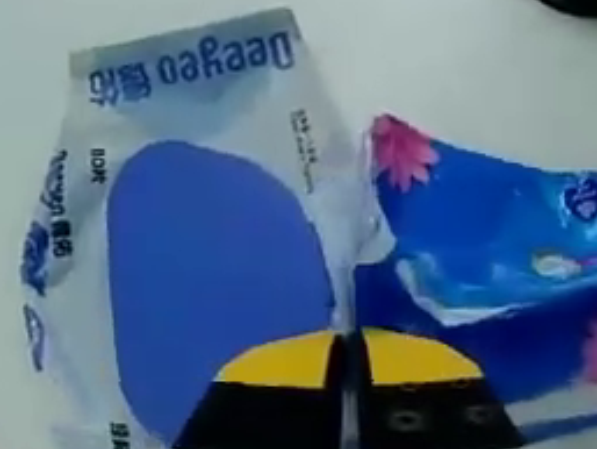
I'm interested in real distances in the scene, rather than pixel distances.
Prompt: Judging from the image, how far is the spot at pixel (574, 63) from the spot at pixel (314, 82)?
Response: Straight line: 15.1 centimetres.

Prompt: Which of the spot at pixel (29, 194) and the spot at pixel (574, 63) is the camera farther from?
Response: Farther: the spot at pixel (574, 63)

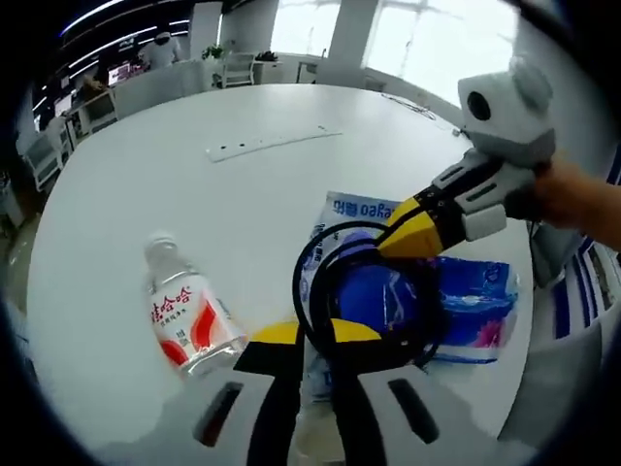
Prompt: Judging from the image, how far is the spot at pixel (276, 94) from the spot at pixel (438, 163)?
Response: Straight line: 58.2 centimetres.

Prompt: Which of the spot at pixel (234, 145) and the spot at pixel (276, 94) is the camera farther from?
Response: Farther: the spot at pixel (276, 94)

